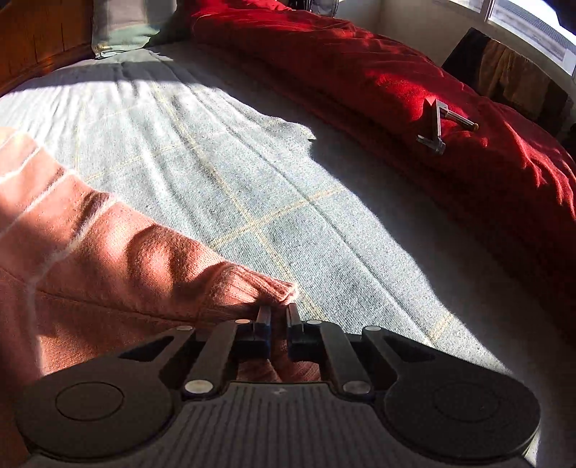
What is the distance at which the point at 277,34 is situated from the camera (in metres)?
0.43

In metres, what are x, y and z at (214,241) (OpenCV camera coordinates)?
(-0.048, -0.005, 0.197)

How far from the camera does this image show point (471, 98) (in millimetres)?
377

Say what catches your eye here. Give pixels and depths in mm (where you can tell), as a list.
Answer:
- metal bracket (437, 126): 270 mm
- bed (251, 172): 256 mm
- red duvet (396, 83): 309 mm
- pillow (122, 28)

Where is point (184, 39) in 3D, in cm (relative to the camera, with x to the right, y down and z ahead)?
(-34.8, -76.9, 72.5)

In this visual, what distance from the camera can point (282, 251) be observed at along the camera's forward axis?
0.20 m

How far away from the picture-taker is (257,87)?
42.2 cm

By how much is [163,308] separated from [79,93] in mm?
563

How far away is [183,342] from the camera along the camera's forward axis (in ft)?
0.25

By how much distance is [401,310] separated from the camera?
0.588 feet

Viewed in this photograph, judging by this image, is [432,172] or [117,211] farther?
[432,172]

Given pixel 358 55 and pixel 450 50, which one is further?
pixel 450 50

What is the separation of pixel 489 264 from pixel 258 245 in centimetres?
24.5

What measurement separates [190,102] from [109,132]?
0.14 metres

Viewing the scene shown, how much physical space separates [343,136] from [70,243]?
0.34 metres

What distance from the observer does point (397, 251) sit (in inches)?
8.49

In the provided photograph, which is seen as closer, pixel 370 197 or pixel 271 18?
pixel 370 197

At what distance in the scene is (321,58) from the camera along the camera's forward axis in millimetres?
368
